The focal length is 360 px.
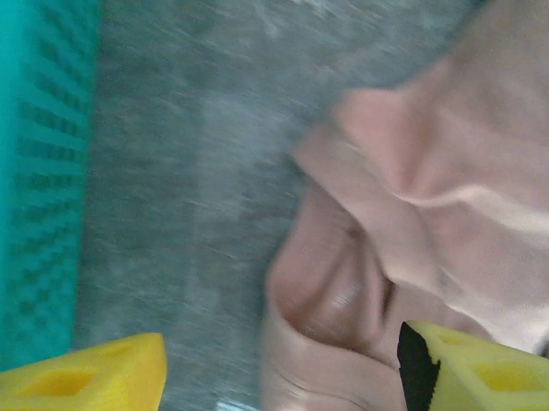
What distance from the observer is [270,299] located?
0.180 meters

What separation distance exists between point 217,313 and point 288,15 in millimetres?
152

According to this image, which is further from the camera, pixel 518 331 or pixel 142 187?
pixel 142 187

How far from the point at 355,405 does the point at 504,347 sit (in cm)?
13.4

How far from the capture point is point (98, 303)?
181mm

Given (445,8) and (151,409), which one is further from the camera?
(445,8)

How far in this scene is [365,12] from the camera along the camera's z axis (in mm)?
177

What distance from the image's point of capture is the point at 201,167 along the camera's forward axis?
0.587 feet

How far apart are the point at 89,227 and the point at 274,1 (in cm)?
14.4

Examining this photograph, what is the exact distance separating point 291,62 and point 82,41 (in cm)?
9.3

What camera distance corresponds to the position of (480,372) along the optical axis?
6.6 cm

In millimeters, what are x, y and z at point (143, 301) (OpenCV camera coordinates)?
(-66, 48, 182)

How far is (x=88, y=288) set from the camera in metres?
0.181

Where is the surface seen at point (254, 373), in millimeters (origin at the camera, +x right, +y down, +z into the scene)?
(-10, 87, 186)

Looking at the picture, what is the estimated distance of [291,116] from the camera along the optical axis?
0.586 ft

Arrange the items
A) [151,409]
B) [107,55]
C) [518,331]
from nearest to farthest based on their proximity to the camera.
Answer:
[151,409] < [518,331] < [107,55]

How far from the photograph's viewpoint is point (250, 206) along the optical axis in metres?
0.181
